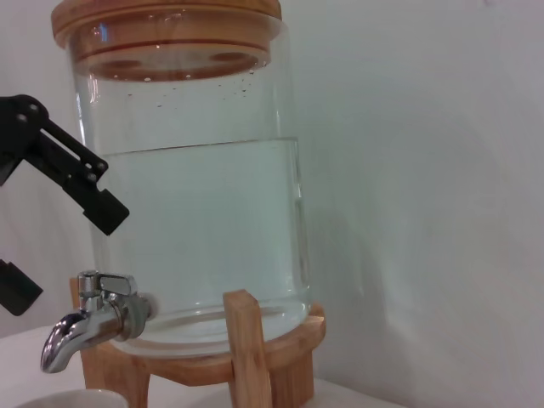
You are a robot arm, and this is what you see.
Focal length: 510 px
What's the distance to the surface at (x=19, y=358) from the camera position? (in metres) Format: JSON
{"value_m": 0.648}
Estimate the distance between the camera and the wooden lid @ (x=166, y=20). (in metres) Format: JSON
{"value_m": 0.294}
Tell me the distance from the viewpoint to the surface at (x=521, y=376). (in metres) Format: JSON
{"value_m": 0.380}
